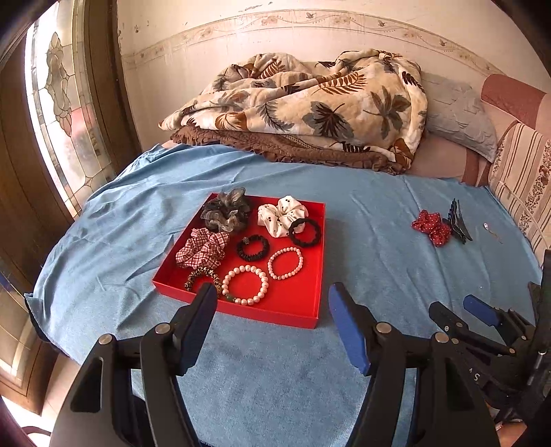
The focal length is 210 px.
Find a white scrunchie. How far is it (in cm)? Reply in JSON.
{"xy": [278, 219], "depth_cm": 37.8}
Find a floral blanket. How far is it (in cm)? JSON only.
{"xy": [360, 104], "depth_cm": 46.8}
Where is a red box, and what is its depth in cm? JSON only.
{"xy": [291, 300], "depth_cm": 28.4}
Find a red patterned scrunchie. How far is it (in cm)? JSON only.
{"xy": [203, 249], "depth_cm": 32.0}
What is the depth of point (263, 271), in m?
0.323
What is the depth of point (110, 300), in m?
0.266
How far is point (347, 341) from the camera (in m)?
0.081
